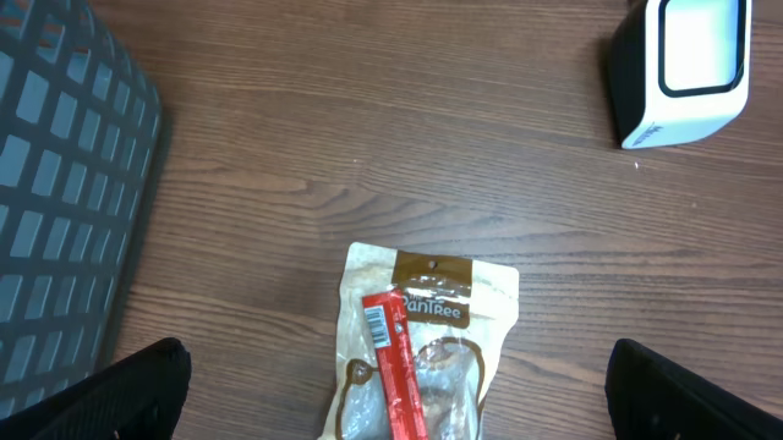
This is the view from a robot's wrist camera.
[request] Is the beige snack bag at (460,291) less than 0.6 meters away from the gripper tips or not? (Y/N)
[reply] Y.
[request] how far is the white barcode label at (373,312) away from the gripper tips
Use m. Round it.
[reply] 0.24 meters.
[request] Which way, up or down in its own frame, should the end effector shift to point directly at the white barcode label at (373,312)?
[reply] Down.
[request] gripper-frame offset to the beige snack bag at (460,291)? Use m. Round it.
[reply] Right 0.06 meters / down 0.14 meters / forward 0.21 meters.
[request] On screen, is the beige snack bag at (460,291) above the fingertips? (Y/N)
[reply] Y.
